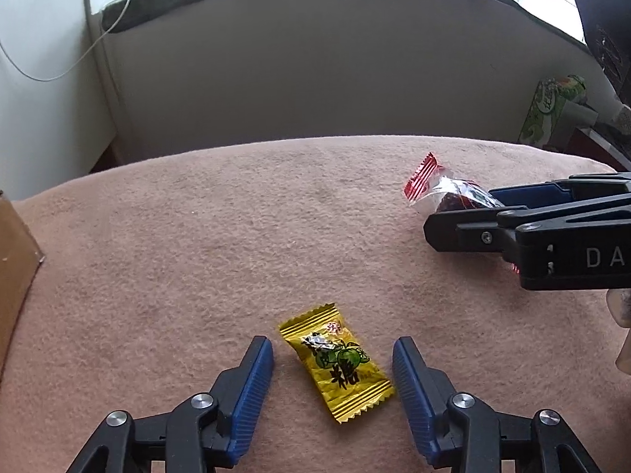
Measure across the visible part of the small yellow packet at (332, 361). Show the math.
True size ~ 2.3 cm
Opposite edges: (311, 375), (359, 345)
Apparent size = sqrt((359 - 311)**2 + (375 - 345)**2) = 57 px
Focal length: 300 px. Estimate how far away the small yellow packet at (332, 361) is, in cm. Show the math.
Distance = focal length * true size / apparent size = 300 * 2.3 / 57 = 12.1 cm
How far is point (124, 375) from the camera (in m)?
0.109
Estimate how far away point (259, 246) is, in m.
0.158
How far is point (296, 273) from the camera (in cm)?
14.9
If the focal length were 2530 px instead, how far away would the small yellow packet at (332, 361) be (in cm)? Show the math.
Distance = focal length * true size / apparent size = 2530 * 2.3 / 57 = 102.1 cm
